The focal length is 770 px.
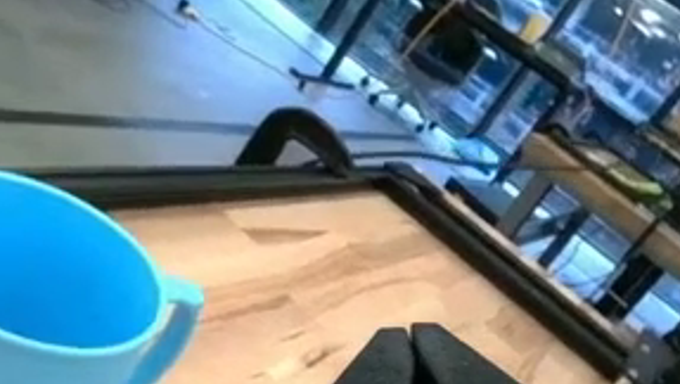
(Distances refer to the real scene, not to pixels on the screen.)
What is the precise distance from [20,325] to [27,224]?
0.039 m

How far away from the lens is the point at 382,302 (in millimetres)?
598

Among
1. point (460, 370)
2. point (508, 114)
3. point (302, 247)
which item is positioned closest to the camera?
point (460, 370)

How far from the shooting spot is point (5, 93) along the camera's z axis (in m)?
2.467

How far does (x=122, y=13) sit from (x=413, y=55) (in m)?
1.783

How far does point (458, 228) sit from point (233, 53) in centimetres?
383.1

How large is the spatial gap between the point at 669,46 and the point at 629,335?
3.997 meters

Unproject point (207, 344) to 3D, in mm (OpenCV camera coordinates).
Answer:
(-73, 84, 416)

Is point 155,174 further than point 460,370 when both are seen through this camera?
Yes

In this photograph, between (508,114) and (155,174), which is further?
(508,114)

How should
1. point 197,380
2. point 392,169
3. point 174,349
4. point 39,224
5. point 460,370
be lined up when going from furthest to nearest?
point 392,169 → point 197,380 → point 174,349 → point 39,224 → point 460,370

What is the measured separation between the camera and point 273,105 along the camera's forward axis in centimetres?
405.9

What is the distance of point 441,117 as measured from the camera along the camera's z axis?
4729mm

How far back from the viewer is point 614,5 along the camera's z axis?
14.648 feet

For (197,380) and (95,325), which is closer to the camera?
(95,325)

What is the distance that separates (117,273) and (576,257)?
9.675ft

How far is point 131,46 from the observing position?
3582mm

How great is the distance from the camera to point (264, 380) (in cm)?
42.1

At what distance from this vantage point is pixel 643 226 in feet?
6.437

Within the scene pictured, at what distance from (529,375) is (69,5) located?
3396 millimetres

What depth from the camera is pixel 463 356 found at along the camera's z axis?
92mm

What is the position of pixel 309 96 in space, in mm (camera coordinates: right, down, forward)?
(-182, -561, 4554)

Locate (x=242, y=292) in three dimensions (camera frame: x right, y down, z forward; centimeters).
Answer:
(-6.2, 6.4, 48.5)
